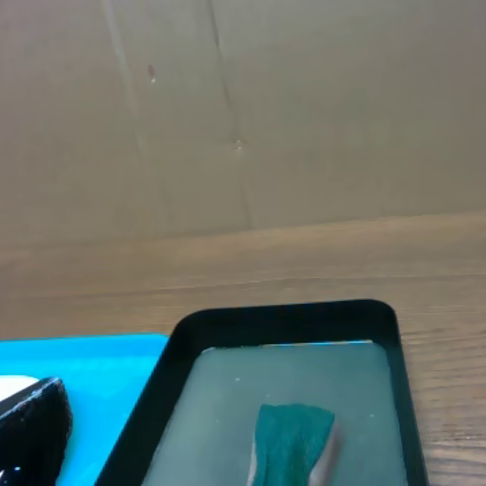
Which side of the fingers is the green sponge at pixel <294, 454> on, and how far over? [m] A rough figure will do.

From here, 0.01 m right.

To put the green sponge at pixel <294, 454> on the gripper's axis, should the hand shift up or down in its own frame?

You'd move down.

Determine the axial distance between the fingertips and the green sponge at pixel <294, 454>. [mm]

It's 114 mm.

